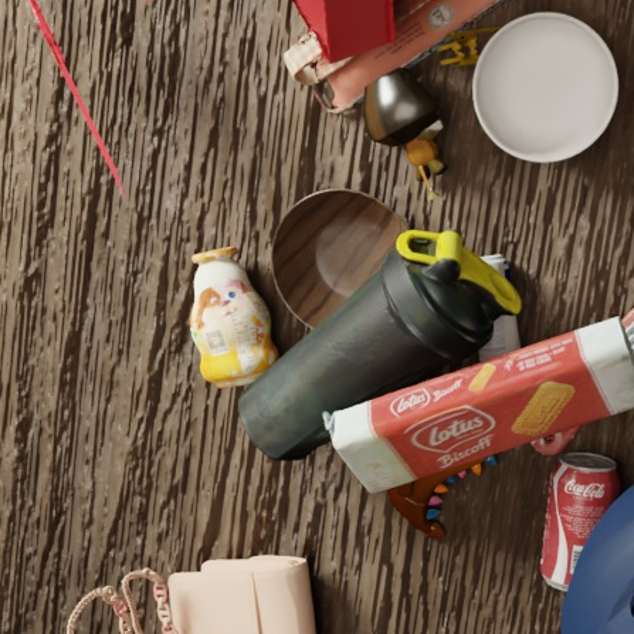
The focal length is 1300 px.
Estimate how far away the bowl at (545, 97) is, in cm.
94.0
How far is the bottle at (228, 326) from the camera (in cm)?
103.4
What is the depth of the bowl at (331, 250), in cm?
101.3
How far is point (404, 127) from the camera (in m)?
0.947
